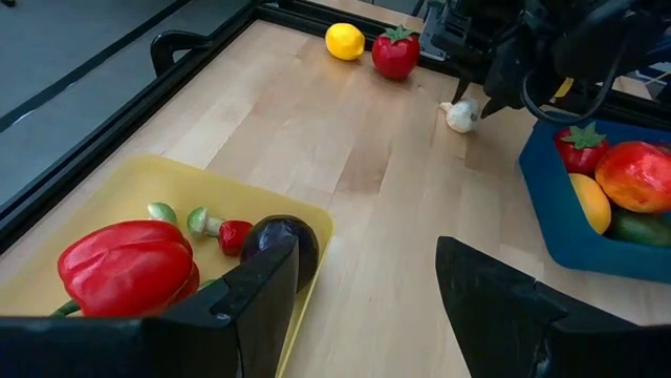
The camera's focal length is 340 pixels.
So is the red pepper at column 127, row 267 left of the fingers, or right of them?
left

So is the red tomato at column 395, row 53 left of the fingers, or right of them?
right

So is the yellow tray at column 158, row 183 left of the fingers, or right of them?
left

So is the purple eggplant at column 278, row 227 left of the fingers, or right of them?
left

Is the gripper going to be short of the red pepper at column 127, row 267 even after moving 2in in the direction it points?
yep

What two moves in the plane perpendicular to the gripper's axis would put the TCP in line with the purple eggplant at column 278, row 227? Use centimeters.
5.8cm left, then 6.2cm down

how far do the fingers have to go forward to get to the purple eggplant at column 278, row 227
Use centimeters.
14.7cm

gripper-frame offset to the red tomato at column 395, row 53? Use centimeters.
7.0cm right, then 7.8cm up, then 42.7cm forward

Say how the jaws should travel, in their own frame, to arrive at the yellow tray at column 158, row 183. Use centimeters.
19.5cm left, then 5.3cm down, then 23.1cm forward

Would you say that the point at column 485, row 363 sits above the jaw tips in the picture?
nope

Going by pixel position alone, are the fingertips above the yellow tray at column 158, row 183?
nope

